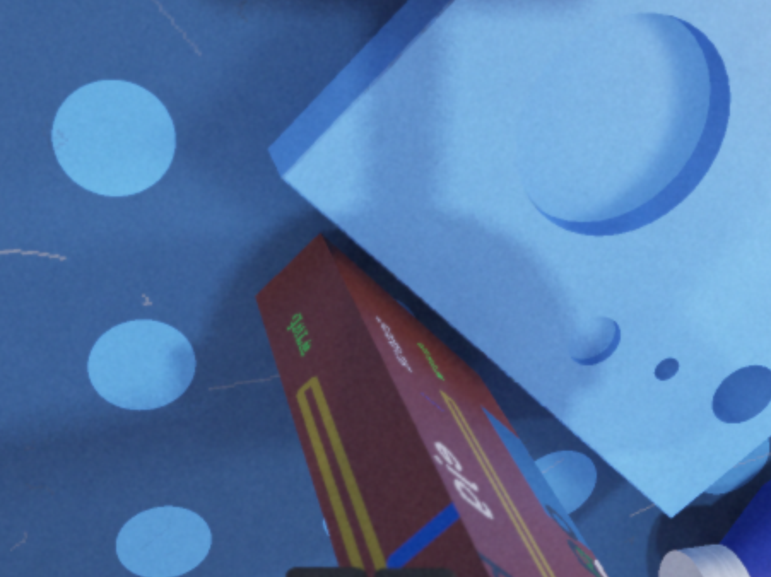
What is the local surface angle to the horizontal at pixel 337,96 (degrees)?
90

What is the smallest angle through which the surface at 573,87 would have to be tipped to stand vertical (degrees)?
90

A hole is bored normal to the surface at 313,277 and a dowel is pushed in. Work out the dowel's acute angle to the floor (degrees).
0

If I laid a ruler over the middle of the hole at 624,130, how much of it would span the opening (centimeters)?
5

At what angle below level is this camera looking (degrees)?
59

